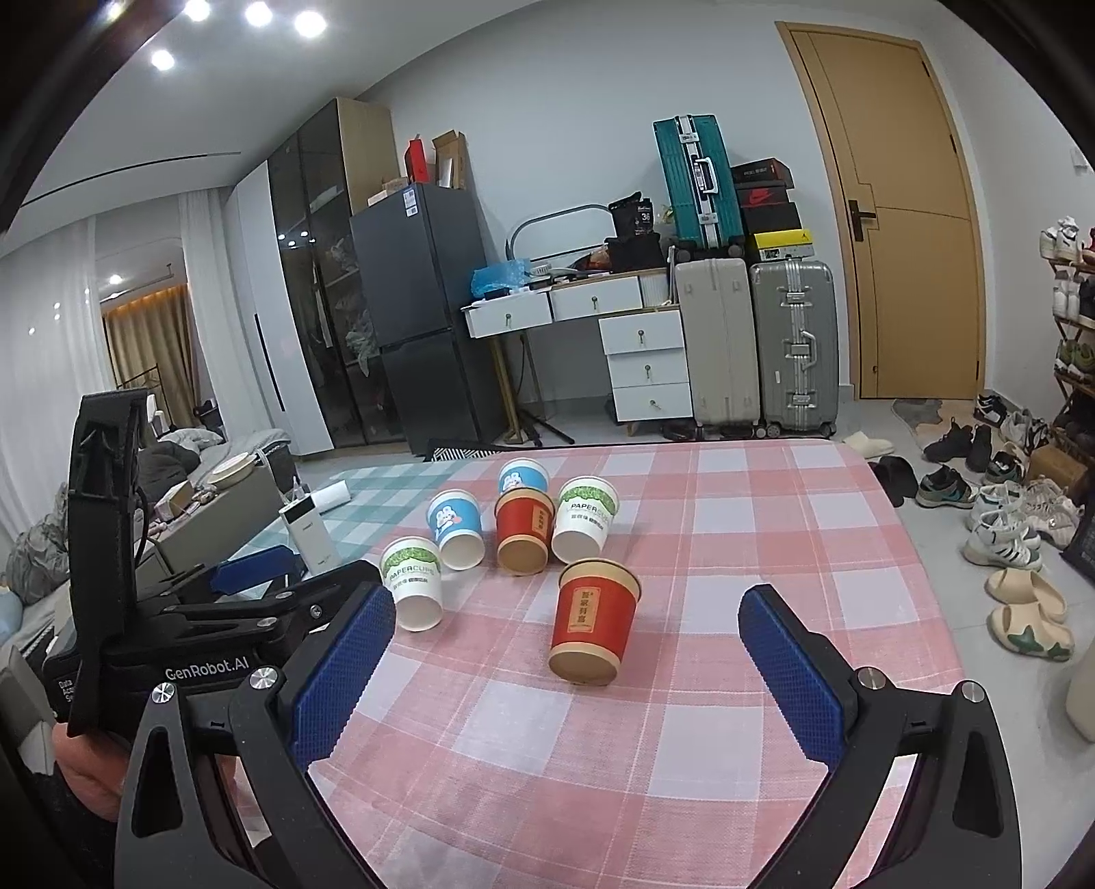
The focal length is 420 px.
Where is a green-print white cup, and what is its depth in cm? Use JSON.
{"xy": [412, 560], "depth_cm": 40.7}
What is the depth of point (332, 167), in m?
1.747
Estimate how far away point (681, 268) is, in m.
1.504
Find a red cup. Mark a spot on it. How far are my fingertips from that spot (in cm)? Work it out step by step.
Where the fingertips would meet: pixel (568, 588), depth ≈ 12.9 cm
Red cup: pixel (599, 591), depth ≈ 31.4 cm
Forward = object depth - fingertip depth = 31.4 - 12.9 = 18.5 cm
Right of the fingertips ≈ 2.5 cm
Down from the fingertips ≈ 5.5 cm
Distance = √(forward² + right² + down²) = √(18.5² + 2.5² + 5.5²) = 19.5 cm
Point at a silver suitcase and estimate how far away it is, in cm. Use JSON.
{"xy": [792, 291], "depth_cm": 137.4}
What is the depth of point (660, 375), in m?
1.757
